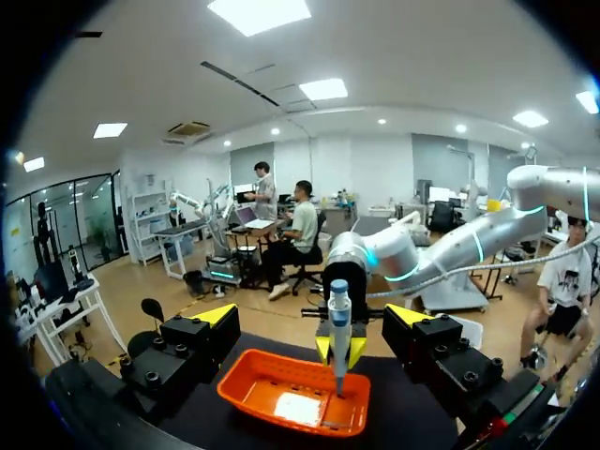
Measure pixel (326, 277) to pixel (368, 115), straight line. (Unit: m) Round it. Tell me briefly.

Roughly 3.9 m.

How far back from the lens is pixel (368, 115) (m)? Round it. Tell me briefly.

Close to 3.2 m.

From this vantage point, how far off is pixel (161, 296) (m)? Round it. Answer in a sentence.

Pixel (161, 296) sits about 2.1 m away.

